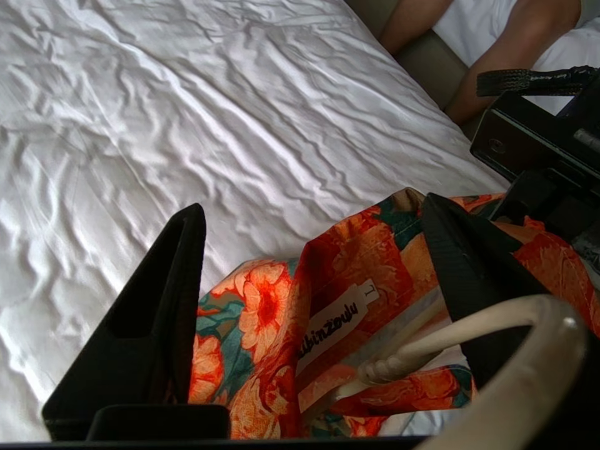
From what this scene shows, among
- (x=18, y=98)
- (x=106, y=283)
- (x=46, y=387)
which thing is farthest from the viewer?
(x=18, y=98)

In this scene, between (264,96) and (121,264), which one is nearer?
(121,264)

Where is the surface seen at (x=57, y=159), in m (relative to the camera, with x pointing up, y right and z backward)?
(0.091, -0.335, -0.541)

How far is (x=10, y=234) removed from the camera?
19.11 inches

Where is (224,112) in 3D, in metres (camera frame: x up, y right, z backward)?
(0.181, -0.124, -0.650)

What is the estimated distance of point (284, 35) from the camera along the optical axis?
2.497 ft

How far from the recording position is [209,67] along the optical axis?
680mm

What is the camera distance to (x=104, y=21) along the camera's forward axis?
65.9 centimetres

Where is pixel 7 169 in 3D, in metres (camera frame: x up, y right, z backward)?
(0.073, -0.388, -0.514)

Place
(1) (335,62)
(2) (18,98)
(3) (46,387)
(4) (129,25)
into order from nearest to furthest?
(3) (46,387), (2) (18,98), (4) (129,25), (1) (335,62)

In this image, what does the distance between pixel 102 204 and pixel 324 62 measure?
18.55 inches

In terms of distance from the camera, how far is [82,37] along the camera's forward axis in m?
0.634

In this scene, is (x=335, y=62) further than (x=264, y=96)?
Yes

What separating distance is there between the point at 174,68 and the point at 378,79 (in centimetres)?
37.5

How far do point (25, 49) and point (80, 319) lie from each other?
17.01 inches

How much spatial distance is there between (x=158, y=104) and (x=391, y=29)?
40.41 inches

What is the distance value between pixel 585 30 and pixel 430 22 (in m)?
0.420

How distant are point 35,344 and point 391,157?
586 mm

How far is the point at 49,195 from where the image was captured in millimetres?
517

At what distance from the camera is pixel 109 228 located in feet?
1.717

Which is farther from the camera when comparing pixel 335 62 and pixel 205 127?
pixel 335 62

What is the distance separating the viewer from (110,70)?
62.4 cm

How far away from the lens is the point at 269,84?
702mm
